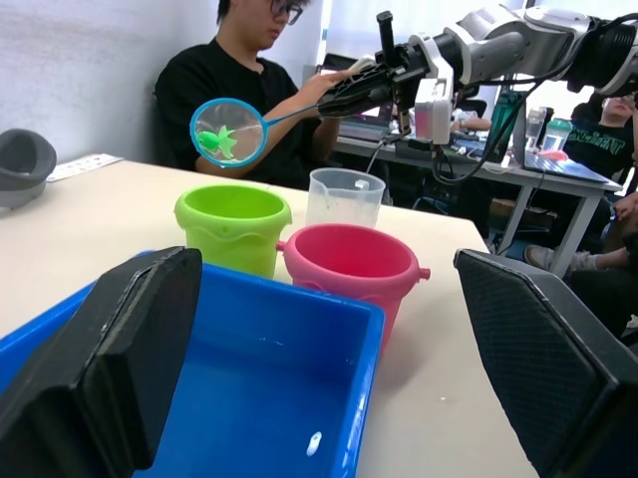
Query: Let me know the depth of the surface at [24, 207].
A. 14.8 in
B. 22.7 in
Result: B
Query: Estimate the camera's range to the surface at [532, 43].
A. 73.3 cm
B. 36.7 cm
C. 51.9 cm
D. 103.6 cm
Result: B
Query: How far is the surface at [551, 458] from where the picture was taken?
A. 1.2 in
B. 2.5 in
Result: B
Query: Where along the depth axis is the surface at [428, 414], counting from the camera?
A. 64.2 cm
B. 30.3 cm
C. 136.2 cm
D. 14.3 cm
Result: B
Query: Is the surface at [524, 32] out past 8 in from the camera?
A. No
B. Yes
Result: B
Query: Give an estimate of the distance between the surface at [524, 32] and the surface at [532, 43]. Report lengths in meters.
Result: 0.014 m
